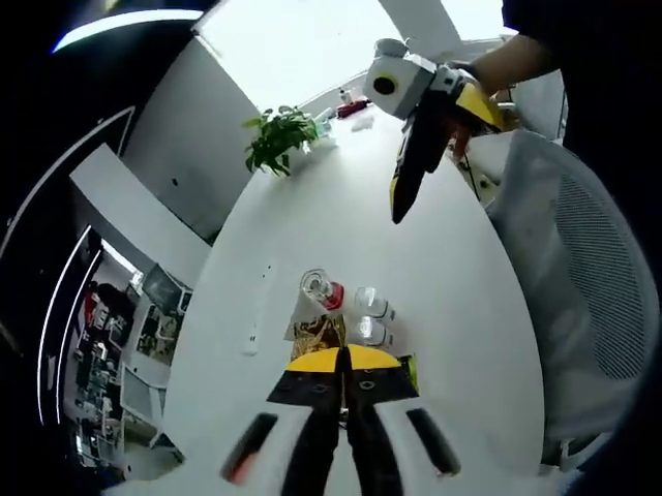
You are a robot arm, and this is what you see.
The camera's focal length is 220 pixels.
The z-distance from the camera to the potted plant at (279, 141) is 876 mm.
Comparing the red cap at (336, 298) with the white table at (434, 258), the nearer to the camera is the red cap.
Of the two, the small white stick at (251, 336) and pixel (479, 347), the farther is the small white stick at (251, 336).
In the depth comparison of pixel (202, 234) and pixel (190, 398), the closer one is pixel (190, 398).
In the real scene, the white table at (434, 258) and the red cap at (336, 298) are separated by 210 mm, point to point.
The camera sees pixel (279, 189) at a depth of 1004 mm.
